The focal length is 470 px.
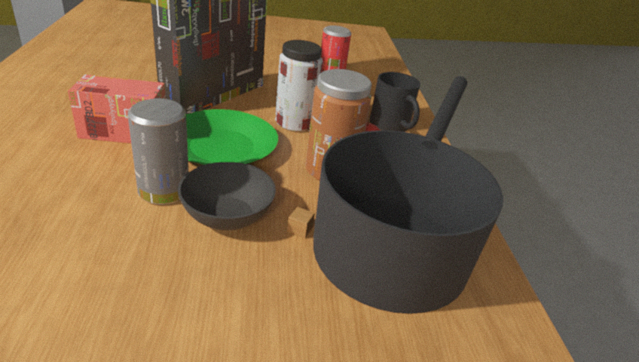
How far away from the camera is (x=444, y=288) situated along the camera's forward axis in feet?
1.60

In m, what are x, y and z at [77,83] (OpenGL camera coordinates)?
(-0.353, 0.143, -0.680)

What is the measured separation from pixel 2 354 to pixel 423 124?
2.359ft

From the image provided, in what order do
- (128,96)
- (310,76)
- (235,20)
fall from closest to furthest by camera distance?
(128,96) → (310,76) → (235,20)

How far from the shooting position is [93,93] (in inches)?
26.07

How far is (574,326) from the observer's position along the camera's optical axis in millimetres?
1581

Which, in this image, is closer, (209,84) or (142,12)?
(209,84)

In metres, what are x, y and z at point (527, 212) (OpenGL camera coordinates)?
(0.939, -0.141, -2.104)

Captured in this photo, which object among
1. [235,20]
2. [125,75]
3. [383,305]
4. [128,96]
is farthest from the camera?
[125,75]

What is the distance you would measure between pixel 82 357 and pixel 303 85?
0.49 metres

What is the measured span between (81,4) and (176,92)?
68.8cm

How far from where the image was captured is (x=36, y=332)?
0.43m

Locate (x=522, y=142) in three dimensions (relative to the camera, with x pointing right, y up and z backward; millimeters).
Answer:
(1167, 223, -2675)

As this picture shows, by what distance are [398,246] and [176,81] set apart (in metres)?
0.49

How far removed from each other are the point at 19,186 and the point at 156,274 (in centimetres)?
24.5

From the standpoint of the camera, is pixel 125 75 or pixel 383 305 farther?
pixel 125 75

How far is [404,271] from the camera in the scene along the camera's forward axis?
46.2 cm

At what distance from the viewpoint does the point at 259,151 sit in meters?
0.71

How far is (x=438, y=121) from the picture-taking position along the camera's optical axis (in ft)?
2.02

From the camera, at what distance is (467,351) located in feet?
1.54

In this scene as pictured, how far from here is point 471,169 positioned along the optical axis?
56.5 cm

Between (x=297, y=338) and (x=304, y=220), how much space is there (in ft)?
0.51

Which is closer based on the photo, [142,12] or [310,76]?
[310,76]
